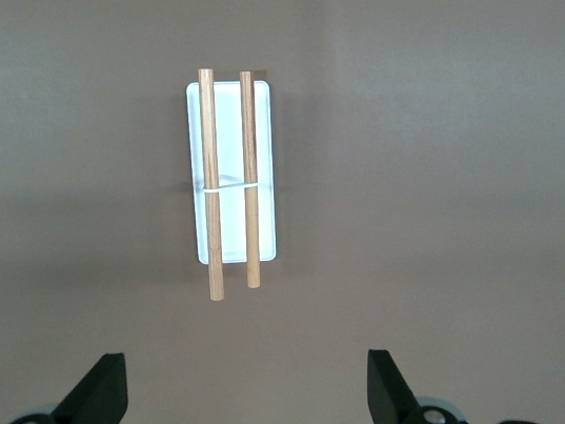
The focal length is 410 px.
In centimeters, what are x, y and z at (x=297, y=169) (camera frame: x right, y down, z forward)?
(2.0, -5.7, 55.2)

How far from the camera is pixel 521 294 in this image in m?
0.620

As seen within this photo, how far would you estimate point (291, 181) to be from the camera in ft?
1.817

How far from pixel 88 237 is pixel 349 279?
364 millimetres

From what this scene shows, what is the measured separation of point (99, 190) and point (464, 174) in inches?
19.70

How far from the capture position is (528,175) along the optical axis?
586mm

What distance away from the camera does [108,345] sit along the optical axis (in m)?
0.569

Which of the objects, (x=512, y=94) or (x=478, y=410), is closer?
(x=512, y=94)

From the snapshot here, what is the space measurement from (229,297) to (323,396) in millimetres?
212

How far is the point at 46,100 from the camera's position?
0.504 m

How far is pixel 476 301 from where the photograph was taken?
24.18 inches

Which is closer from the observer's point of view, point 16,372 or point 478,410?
point 16,372

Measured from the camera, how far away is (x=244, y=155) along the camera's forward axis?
45.2 cm

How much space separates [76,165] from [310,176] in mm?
309

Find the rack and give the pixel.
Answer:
(234, 182)

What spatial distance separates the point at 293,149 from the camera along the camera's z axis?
1.792 ft

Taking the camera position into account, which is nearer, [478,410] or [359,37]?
[359,37]

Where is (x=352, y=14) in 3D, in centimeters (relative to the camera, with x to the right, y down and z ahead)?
(9.1, -25.6, 52.2)
